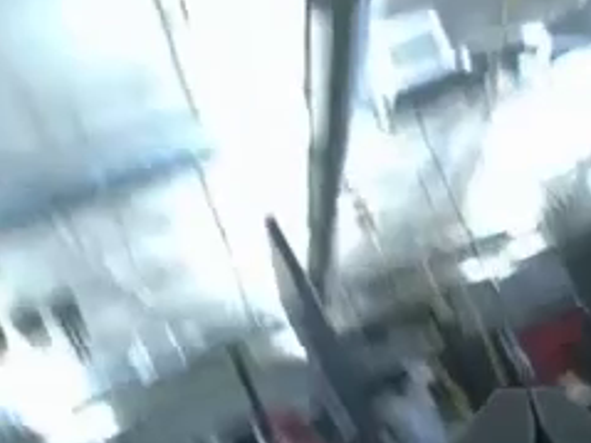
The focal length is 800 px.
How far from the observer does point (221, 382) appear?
174.56 inches

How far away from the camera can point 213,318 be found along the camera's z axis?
4500 mm

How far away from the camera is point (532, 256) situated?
442.0 centimetres

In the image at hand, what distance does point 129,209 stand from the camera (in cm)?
460.3

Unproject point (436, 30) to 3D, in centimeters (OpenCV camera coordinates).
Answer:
(72.7, -96.6, 408.8)

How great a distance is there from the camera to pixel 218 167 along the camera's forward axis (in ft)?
15.187

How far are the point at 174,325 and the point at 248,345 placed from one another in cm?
41.0

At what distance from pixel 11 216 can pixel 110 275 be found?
0.592m

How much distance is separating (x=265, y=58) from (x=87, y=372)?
1933 mm

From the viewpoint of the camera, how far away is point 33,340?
4.499 meters

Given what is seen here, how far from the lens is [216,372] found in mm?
4446

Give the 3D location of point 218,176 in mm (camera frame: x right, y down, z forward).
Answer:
(-396, -237, 4620)

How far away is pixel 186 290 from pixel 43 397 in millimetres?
912

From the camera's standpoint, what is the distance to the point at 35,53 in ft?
11.685

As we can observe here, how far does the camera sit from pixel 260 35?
370.6cm

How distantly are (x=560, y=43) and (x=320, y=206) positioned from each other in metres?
1.607

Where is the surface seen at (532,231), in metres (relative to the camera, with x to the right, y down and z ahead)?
(1.361, 0.053, 4.444)
